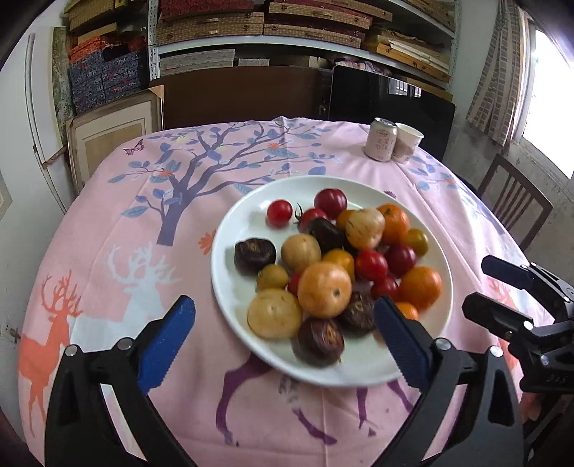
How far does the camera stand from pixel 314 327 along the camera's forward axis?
0.146 meters

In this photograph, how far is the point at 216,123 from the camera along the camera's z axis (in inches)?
39.00

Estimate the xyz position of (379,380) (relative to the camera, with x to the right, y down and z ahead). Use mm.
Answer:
(69, 103, 123)

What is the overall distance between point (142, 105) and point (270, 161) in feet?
3.043

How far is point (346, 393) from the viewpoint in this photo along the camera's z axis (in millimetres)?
143

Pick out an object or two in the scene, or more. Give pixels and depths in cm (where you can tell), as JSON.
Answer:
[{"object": "paper cup", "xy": [407, 142], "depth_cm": 40.9}, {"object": "white plate", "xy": [229, 272], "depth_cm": 19.1}, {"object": "pink drink can", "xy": [381, 139], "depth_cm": 40.9}, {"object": "wooden chair", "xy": [517, 204]}]

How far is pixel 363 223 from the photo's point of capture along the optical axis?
18.6cm

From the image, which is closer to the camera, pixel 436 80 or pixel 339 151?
pixel 339 151

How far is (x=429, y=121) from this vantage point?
3.508ft

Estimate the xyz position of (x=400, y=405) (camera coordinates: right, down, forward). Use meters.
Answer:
(0.102, 0.148, 0.131)

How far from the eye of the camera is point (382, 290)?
180 millimetres

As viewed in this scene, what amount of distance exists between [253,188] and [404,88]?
1238 millimetres

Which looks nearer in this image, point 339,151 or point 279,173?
point 279,173

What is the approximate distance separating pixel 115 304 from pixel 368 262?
0.813 feet

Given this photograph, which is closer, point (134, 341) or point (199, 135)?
point (134, 341)

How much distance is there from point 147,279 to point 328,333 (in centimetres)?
18.2

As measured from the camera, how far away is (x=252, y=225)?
0.240 metres

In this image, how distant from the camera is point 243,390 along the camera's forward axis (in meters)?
0.143
